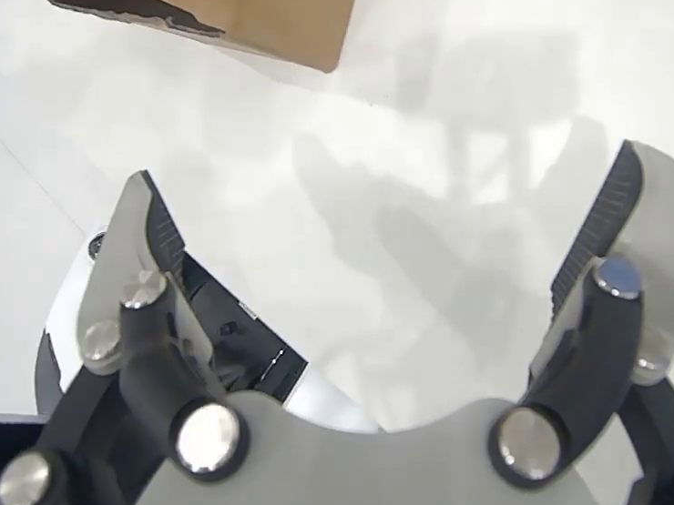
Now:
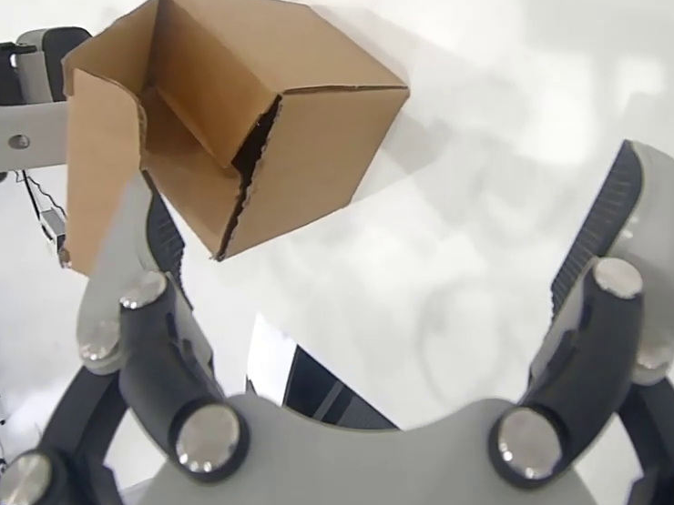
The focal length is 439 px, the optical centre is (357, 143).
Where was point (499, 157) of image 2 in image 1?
[453, 23]
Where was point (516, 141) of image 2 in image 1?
[475, 8]
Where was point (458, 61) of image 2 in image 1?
out of view
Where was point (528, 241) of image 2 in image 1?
[461, 112]
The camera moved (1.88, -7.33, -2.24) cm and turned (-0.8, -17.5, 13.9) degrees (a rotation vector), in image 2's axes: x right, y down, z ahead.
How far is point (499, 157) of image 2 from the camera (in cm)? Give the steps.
Match in image 1: (453, 23)
Lens distortion: small
Corrected for the turn = (453, 23) rotated by (0.8, 17.5, -13.9) degrees = (570, -37)
Disparity in y = -37 - 157 = -194 px
Pixels from centre = -37 - 143 = -180 px
Depth = (focal length · move down - pixels from centre · move ahead) / disparity = (439 · (-7.33) - (-180) · (-2.24)) / (-194) = (-3217.87 - 403.2) / (-194) = -3621.07 / (-194) = 18.7 cm
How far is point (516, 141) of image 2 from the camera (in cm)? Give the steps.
Match in image 1: (475, 8)
Lens distortion: small
Corrected for the turn = (475, 8) rotated by (0.8, 17.5, -13.9) degrees = (592, -62)
Disparity in y = -62 - 141 = -203 px
Pixels from centre = -62 - 143 = -205 px
Depth = (focal length · move down - pixels from centre · move ahead) / disparity = (439 · (-7.33) - (-205) · (-2.24)) / (-203) = (-3217.87 - 459.2) / (-203) = -3677.07 / (-203) = 18.1 cm
